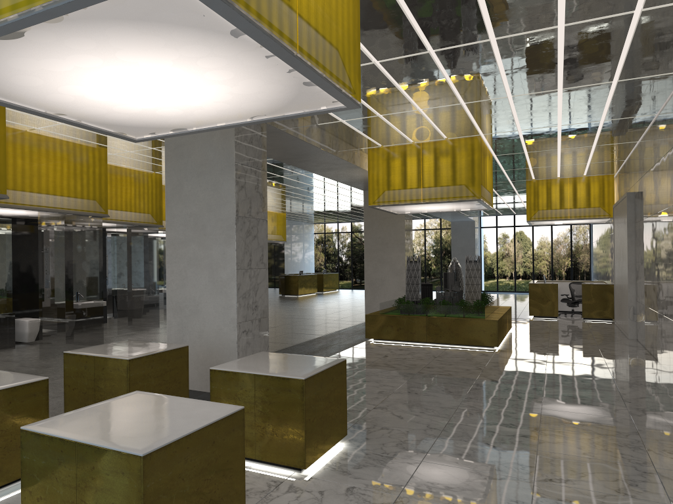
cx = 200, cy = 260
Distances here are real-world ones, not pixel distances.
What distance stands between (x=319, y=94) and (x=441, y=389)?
24.8 ft

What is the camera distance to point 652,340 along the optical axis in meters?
14.4

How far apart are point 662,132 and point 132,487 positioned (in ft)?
48.0

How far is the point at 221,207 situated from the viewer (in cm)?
1061

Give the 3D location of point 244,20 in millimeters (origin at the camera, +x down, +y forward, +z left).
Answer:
(-1615, 3770, -306)

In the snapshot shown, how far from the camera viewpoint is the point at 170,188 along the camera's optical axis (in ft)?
36.9

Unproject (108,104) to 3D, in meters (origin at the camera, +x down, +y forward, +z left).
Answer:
(-1.62, 5.80, 0.94)

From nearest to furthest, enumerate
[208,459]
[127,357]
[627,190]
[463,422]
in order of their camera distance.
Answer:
1. [208,459]
2. [127,357]
3. [463,422]
4. [627,190]

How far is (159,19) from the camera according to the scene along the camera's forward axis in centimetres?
379

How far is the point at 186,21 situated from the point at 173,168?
24.3ft

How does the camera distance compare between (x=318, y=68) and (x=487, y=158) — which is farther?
(x=487, y=158)

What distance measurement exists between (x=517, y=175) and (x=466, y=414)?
17.1 m

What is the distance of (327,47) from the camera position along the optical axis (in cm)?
509

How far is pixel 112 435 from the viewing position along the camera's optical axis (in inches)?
172

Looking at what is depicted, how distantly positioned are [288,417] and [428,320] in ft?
37.1

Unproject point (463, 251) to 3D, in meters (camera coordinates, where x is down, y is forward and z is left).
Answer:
(-0.66, 41.42, -19.41)

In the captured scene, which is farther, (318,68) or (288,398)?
(288,398)

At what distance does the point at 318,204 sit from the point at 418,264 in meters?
15.1

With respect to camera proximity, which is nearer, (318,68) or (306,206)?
(318,68)

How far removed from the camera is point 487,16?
7.92m

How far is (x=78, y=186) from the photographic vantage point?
51.2 feet

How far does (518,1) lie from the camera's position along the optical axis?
737cm

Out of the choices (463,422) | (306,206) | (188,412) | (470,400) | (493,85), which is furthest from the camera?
(306,206)
